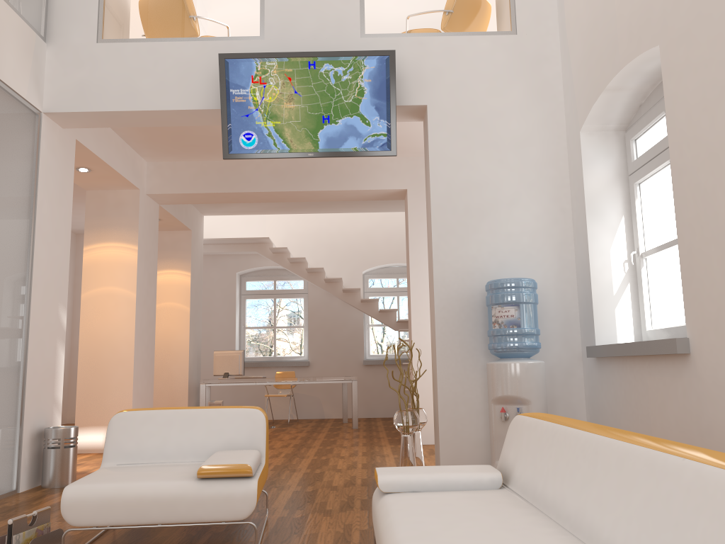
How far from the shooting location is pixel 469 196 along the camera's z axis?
502 centimetres

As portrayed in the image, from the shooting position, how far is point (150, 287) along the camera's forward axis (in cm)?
767

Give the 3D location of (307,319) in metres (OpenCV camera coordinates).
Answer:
(-1.01, 0.88, 11.61)

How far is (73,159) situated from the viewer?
223 inches

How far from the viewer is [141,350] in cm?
733

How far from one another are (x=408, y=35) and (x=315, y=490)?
370 centimetres

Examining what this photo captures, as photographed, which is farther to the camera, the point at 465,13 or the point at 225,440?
the point at 465,13

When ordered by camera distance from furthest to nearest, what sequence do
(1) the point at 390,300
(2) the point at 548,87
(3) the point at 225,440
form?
1. (1) the point at 390,300
2. (2) the point at 548,87
3. (3) the point at 225,440

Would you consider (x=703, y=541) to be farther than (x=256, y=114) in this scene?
No

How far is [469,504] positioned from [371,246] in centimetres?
923

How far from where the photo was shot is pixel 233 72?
4940mm

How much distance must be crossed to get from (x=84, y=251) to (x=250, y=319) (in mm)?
6313

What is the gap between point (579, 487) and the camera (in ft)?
6.45

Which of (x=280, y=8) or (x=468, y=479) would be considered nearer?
(x=468, y=479)

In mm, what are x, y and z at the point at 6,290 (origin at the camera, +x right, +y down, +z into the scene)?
(-2612, 137, 4601)

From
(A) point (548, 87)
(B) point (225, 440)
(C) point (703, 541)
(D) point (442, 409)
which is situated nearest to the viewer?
(C) point (703, 541)

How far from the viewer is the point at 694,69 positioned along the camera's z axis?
3126mm

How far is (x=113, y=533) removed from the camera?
11.4 ft

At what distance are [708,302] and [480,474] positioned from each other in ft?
4.68

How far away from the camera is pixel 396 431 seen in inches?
338

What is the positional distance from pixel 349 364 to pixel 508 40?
7075mm

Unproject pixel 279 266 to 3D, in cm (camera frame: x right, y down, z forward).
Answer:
(-152, -10, 1147)

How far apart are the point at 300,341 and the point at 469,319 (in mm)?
8779
